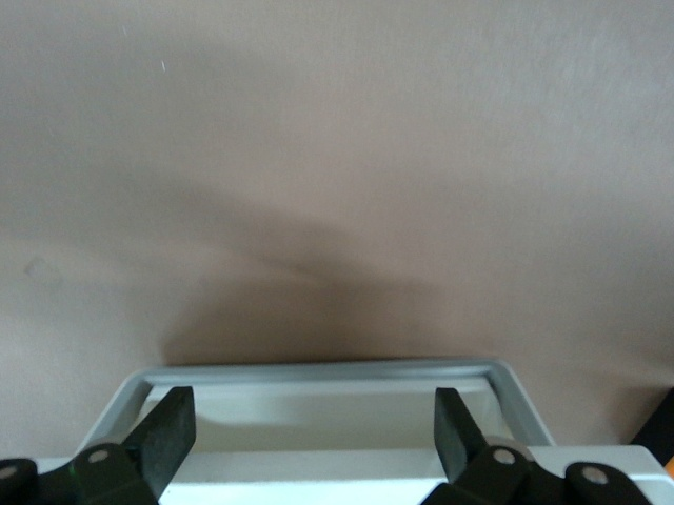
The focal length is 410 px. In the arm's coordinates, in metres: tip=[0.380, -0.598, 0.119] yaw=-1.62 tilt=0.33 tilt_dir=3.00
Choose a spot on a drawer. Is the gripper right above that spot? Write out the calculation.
Drawer: pixel (317, 377)
Where the gripper would land: (330, 272)
Offset right in the picture ≈ -0.011 m
Offset up in the picture ≈ -0.078 m
Picture right, in the arm's axes = (cos(yaw), sin(yaw)) = (cos(-1.62), sin(-1.62)) = (-0.049, -0.999)
Picture up, in the arm's axes = (-sin(yaw), cos(yaw)) = (0.999, -0.049)
Move = offset right × picture right + offset up × picture up = -0.011 × (-0.049, -0.999) + (-0.078) × (0.999, -0.049) = (-0.077, 0.015) m
Target = tip + move = (0.380, -0.598) + (-0.077, 0.015) = (0.303, -0.583) m
Length of the move = √((-0.077)² + 0.015²) = 0.078 m
Lined up (within 0.02 m)? 0.078 ≥ 0.02, so no
